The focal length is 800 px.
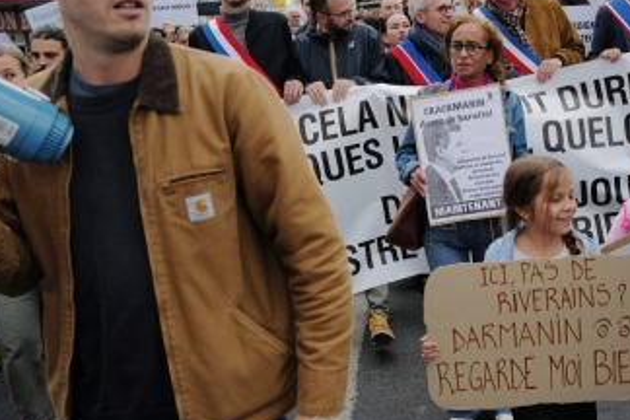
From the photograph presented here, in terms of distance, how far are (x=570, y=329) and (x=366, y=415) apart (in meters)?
1.73

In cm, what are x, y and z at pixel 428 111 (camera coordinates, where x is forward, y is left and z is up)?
(412, -60, 52)

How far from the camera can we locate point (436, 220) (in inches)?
161

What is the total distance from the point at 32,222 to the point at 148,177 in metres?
0.34

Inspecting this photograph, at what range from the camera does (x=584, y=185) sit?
4.87 metres

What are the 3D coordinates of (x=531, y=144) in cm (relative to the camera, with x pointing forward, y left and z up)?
(489, -137, 41)

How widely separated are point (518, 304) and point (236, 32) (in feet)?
11.6

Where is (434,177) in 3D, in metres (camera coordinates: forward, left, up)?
(4.13, -0.63, 0.17)

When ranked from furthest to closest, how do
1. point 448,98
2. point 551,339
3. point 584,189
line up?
point 584,189 > point 448,98 > point 551,339

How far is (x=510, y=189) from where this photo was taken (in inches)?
112

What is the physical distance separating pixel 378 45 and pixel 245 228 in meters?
4.17

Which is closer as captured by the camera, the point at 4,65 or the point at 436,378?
the point at 436,378

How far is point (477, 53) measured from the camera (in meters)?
3.94

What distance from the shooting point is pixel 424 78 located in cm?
564

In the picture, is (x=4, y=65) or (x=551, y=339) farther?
(x=4, y=65)

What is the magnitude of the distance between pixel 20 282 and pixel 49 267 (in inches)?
3.8

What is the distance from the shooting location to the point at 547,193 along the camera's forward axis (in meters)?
2.78

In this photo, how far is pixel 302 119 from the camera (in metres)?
5.19

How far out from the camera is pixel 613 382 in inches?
102

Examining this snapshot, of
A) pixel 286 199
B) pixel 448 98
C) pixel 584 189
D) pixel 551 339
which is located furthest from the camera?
pixel 584 189

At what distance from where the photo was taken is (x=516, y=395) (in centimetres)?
263

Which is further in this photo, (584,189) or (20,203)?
(584,189)

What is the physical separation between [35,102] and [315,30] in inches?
178
